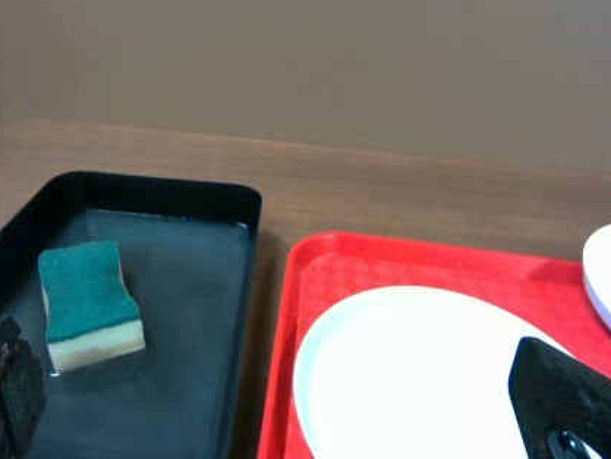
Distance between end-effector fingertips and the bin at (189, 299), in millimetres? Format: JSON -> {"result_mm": 264}
